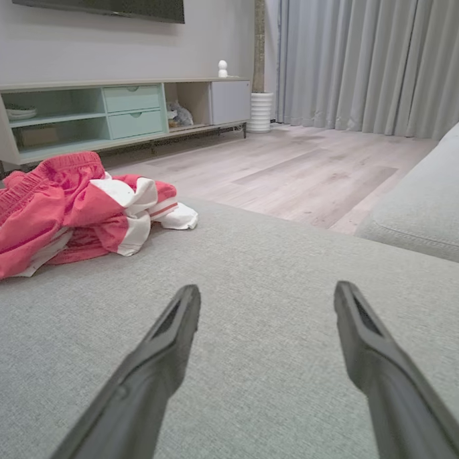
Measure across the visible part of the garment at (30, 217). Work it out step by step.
Physical size ~ 10.7 cm
Edges: (21, 171), (41, 266)
Size in the image = sqrt((41 - 21)**2 + (266 - 171)**2) = 97 px
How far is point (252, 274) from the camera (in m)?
0.336
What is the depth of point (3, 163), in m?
1.921
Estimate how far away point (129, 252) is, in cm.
37.5
